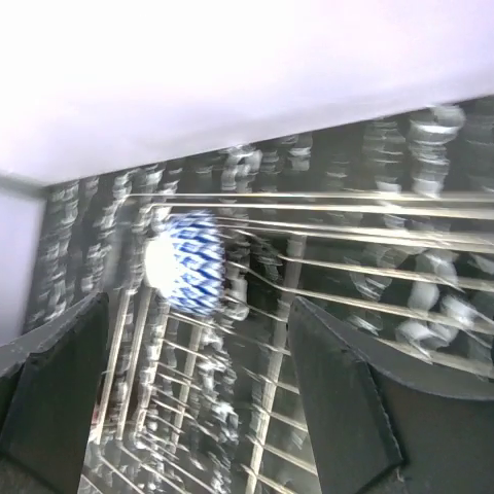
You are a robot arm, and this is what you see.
### Which way should the dish rack @ [338, 216] be pushed to move it toward the middle of the photo, left or right?
Left.

### Sliding the camera sideways to get the dish rack @ [338, 216] out of the shot quickest, which way should it move, left or right?
Left.

